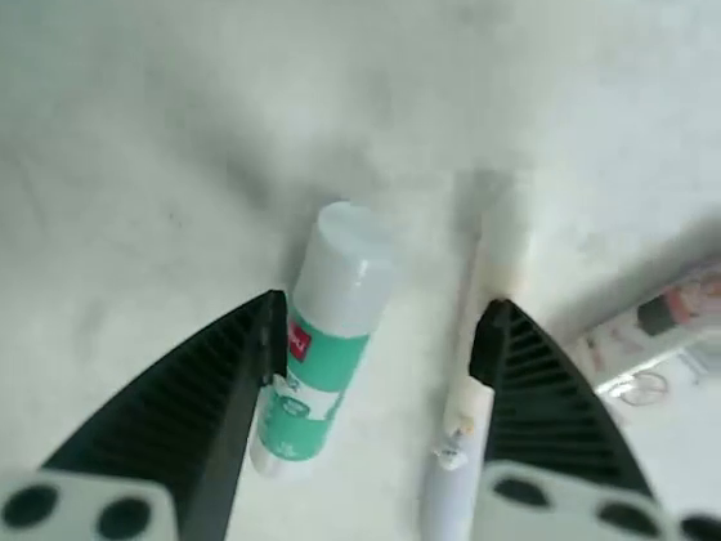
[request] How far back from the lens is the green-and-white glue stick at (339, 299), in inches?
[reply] 5.2 in.
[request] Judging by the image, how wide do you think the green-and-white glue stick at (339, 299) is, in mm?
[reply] 18 mm.
